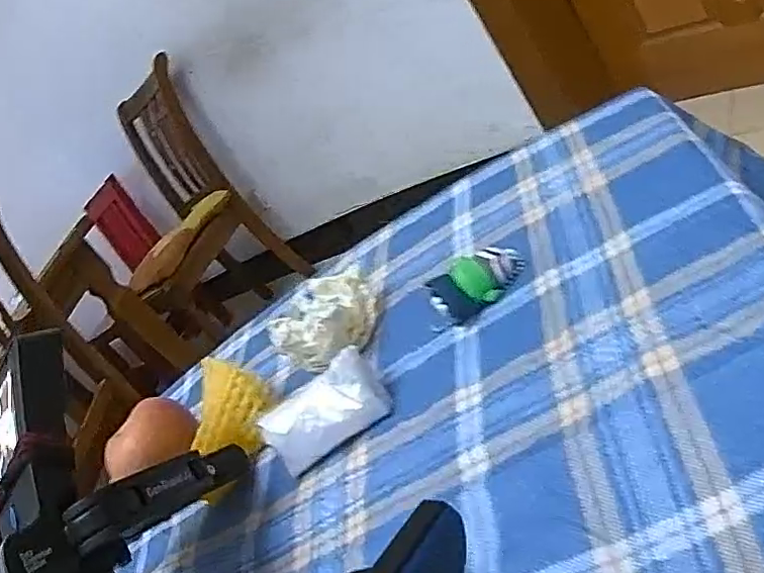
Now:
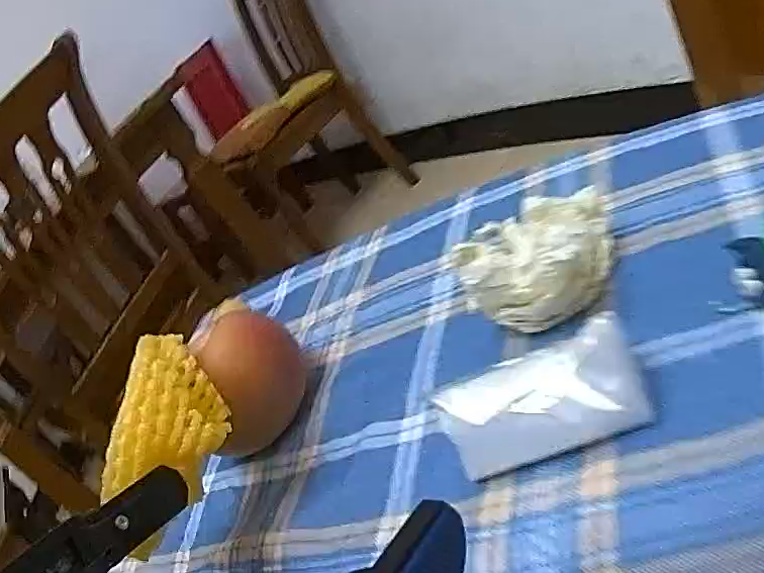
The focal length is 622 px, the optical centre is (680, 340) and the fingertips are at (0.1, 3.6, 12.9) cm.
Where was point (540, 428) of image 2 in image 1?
[320, 430]
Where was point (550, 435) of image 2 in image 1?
[327, 433]
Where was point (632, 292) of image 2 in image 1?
[388, 332]
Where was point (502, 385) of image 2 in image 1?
[293, 406]
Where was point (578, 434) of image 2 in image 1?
[343, 429]
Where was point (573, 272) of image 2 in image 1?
[345, 325]
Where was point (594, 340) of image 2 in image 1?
[338, 364]
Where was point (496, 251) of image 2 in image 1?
[291, 319]
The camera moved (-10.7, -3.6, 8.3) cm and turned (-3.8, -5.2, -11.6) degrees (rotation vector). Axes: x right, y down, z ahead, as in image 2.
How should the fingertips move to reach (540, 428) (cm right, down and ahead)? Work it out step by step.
In image 1: (320, 430)
Lens distortion: too large to triangulate
Depth ≈ 19.4 cm
Right of the camera = (x - centre x) · depth / focal length = (540 - 680) · 19.4 / 622 = -4.4 cm
Down from the camera = (y - centre y) · depth / focal length = (428 - 340) · 19.4 / 622 = 2.7 cm
From the fingertips = (right, down, depth) - fingertips = (-4.4, 2.7, 19.4) - (0.1, 3.6, 12.9) = (-4.5, -0.9, 6.5) cm
Is that point where the fingertips would close? no
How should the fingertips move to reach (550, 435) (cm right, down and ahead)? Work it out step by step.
In image 1: (327, 433)
Lens distortion: too large to triangulate
Depth ≈ 19.5 cm
Right of the camera = (x - centre x) · depth / focal length = (550 - 680) · 19.5 / 622 = -4.1 cm
Down from the camera = (y - centre y) · depth / focal length = (435 - 340) · 19.5 / 622 = 3.0 cm
From the fingertips = (right, down, depth) - fingertips = (-4.1, 3.0, 19.5) - (0.1, 3.6, 12.9) = (-4.2, -0.6, 6.6) cm
Is that point where the fingertips would close? no
